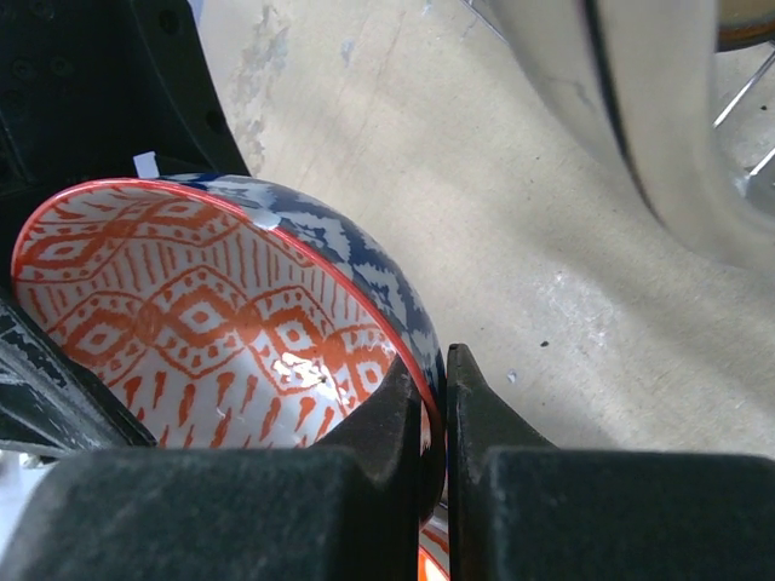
Input: Is the bowl at pixel (x=205, y=285) less than 0.15 m away from the gripper tips or not?
Output: Yes
